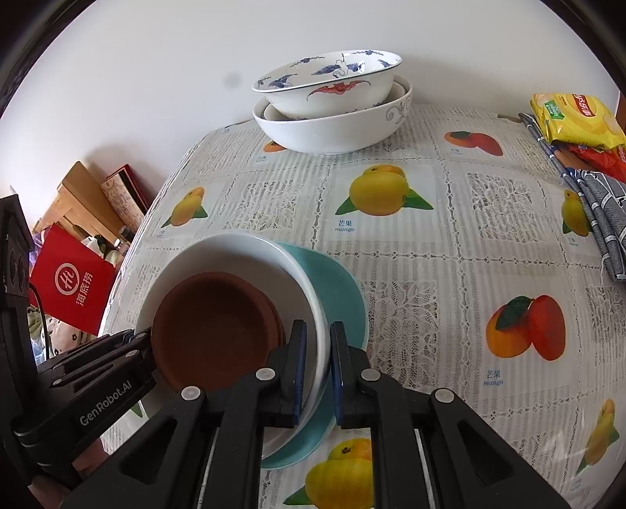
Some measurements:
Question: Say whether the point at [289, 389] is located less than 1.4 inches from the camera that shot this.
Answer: no

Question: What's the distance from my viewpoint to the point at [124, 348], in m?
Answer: 0.094

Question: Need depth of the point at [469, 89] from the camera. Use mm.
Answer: 259

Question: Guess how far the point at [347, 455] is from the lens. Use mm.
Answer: 121

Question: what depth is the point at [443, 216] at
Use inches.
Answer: 7.5

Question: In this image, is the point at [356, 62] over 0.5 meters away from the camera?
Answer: no

